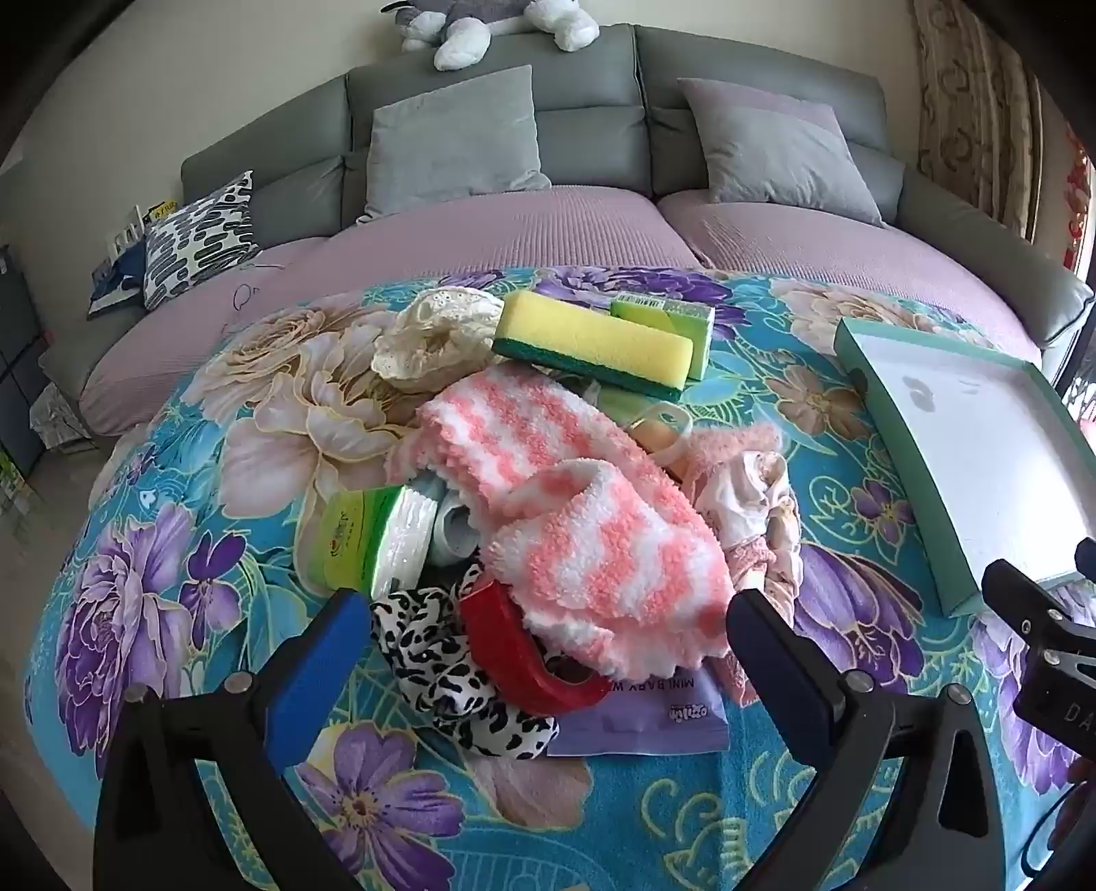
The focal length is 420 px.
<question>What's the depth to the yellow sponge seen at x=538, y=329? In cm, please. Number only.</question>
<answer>18.9</answer>
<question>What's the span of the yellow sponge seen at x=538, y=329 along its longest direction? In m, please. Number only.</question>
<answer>0.091</answer>
